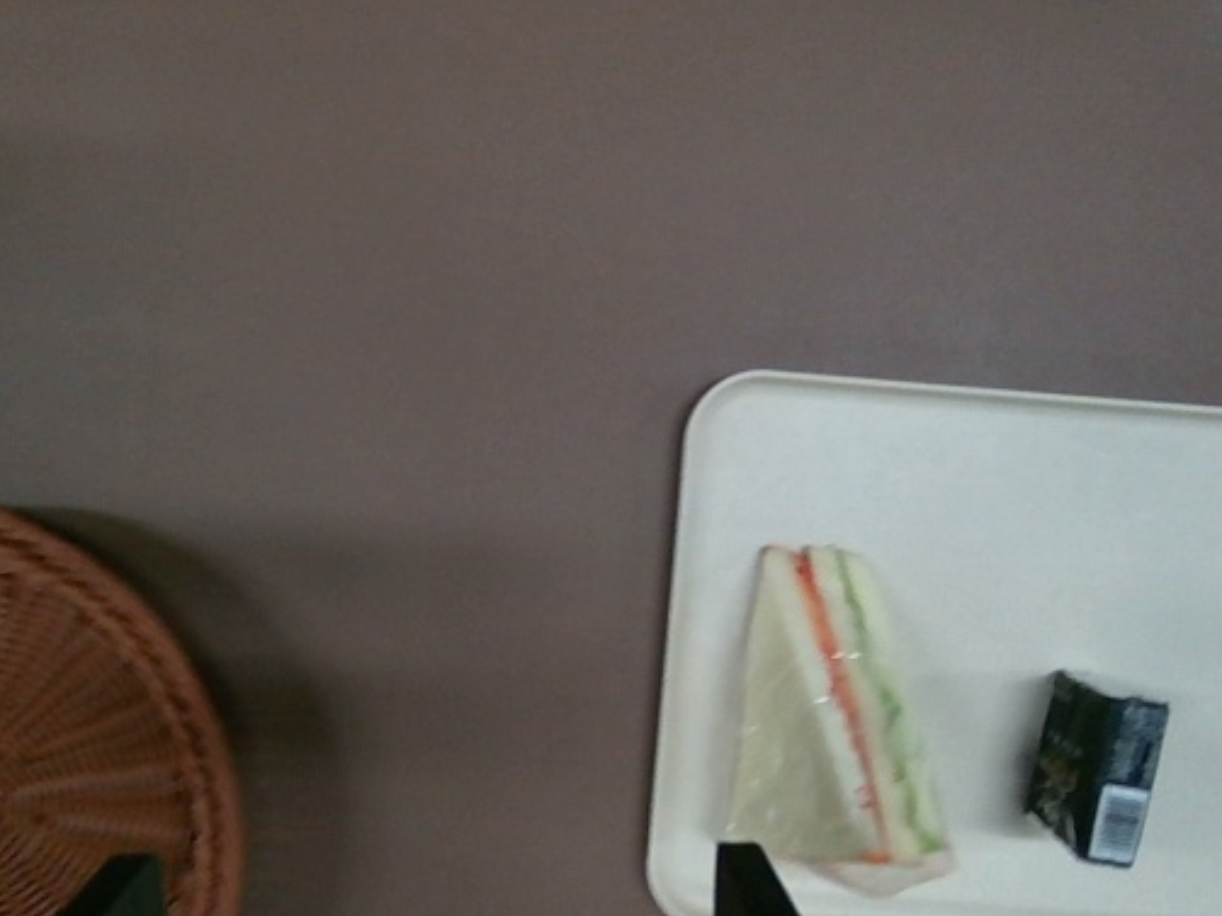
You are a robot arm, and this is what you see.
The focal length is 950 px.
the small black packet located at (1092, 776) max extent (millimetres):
69
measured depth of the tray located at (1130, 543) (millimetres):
439
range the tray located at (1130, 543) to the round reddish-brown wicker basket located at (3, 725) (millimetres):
533
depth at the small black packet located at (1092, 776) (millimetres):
398
